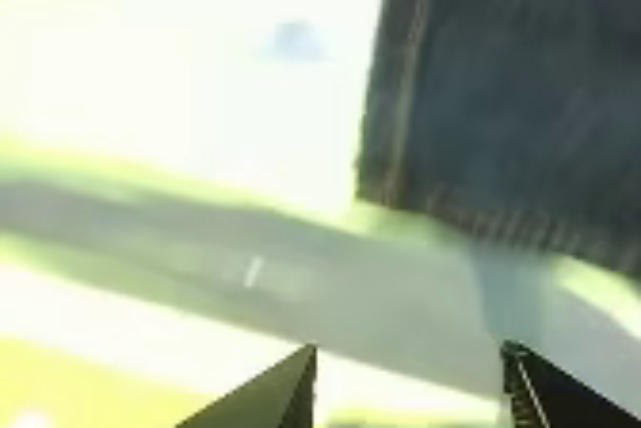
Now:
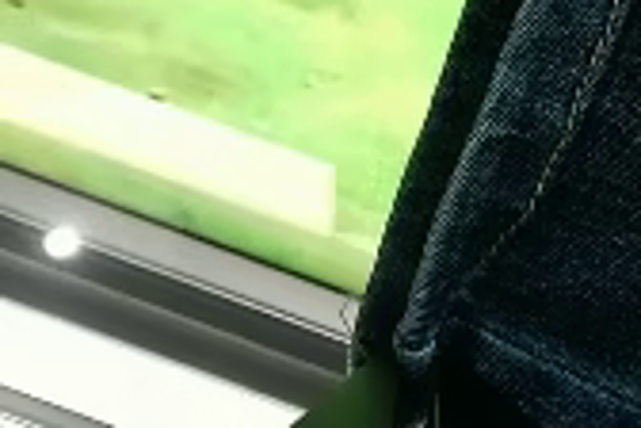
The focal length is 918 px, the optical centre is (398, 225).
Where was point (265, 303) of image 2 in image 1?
out of view
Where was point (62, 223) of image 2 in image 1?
out of view
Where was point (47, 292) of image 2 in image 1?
out of view
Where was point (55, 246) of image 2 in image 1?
out of view
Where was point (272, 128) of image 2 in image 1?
out of view
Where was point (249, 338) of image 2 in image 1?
out of view
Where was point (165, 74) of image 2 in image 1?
out of view
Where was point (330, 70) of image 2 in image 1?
out of view
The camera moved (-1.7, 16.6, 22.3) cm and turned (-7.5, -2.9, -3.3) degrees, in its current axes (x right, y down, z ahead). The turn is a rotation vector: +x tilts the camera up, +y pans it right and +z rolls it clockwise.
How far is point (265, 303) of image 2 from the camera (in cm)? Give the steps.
Match in image 1: out of view, so can't triangulate
Estimated depth ≈ 21.9 cm
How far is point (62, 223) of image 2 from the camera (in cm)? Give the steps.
Match in image 1: out of view, so can't triangulate
Estimated depth ≈ 22.4 cm
